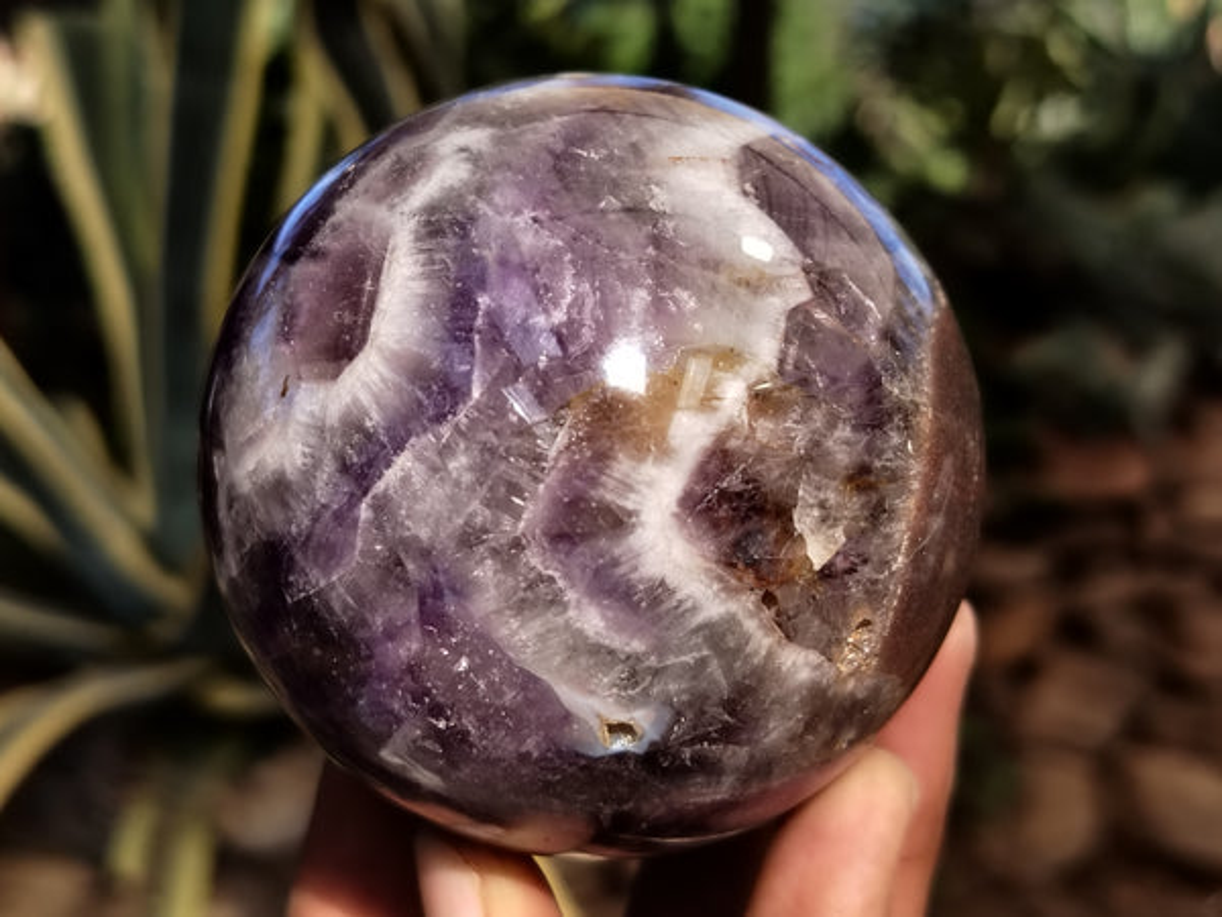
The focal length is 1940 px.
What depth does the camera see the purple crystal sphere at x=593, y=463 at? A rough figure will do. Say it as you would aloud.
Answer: Seven inches.
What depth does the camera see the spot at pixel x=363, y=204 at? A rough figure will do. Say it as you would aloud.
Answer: Eight inches.
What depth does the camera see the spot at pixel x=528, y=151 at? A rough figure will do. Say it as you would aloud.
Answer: Eight inches.
